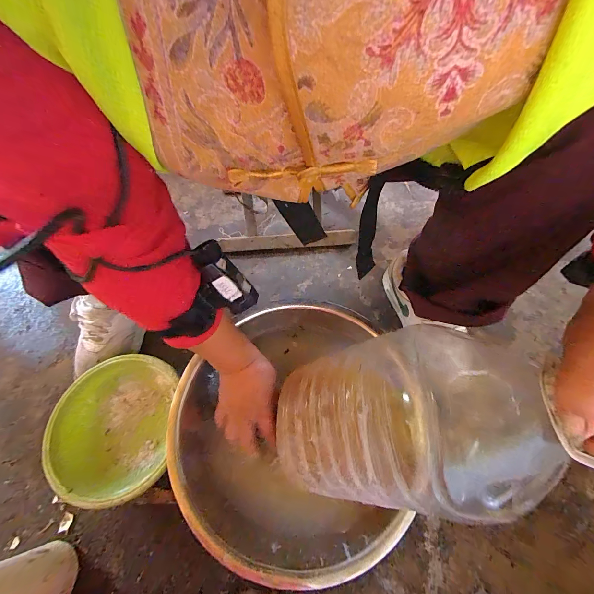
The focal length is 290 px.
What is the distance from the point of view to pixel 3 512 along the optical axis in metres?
0.415

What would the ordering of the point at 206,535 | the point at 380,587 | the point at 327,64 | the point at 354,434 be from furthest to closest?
the point at 380,587 > the point at 206,535 > the point at 354,434 > the point at 327,64

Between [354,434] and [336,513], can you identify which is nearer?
[354,434]

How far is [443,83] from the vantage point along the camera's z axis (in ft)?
0.384

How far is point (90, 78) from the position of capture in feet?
0.394

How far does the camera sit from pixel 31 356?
0.525 m

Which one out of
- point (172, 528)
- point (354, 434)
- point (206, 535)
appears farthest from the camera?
point (172, 528)

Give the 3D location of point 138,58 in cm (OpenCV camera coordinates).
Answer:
(-6.3, -9.5, 11.5)

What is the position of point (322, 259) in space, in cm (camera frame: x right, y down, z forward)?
(5.4, -7.8, 60.4)

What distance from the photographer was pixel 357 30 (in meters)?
0.101

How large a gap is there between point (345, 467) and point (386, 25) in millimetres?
309

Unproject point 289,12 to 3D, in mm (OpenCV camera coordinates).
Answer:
(-3, -96, 97)

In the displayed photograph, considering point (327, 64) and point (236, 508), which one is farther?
point (236, 508)

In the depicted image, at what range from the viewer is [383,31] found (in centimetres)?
10.3

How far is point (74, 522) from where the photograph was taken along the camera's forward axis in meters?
0.406

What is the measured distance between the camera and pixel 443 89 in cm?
11.9

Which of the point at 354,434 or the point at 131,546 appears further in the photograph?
the point at 131,546

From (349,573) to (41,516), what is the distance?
432 mm

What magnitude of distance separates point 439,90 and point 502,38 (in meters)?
0.023

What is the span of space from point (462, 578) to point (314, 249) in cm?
55.5

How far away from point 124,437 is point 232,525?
0.717 ft

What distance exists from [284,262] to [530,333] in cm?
47.0

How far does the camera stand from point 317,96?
0.117 m
